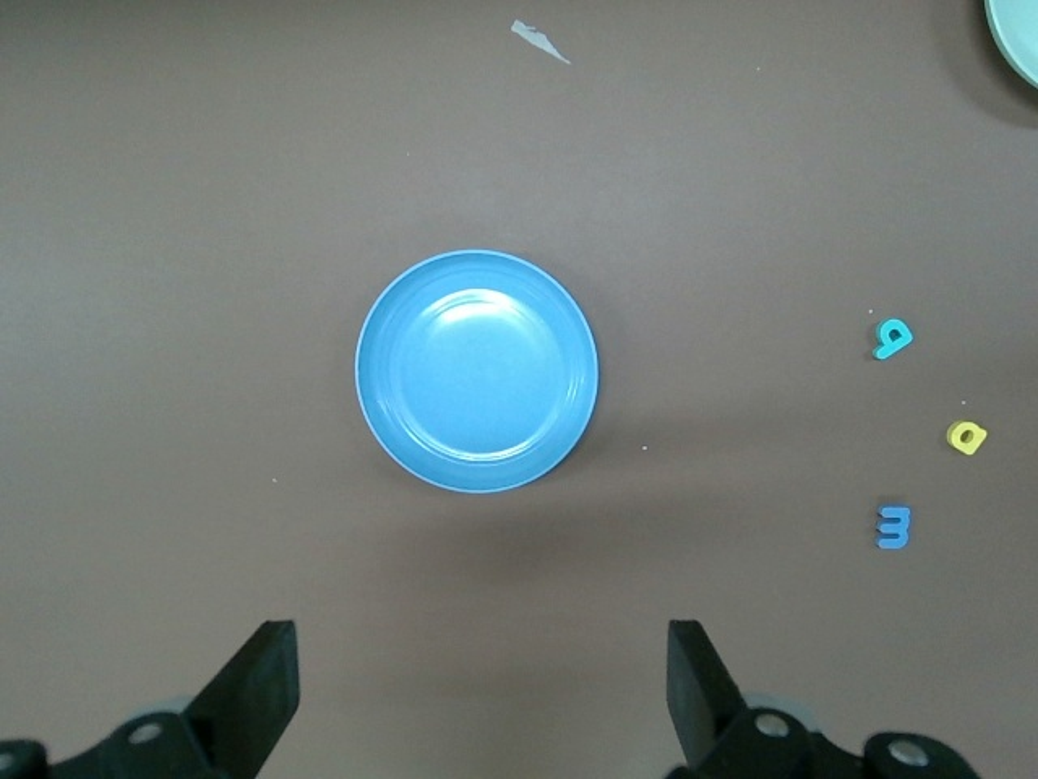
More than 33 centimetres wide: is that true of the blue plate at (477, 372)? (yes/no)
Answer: no
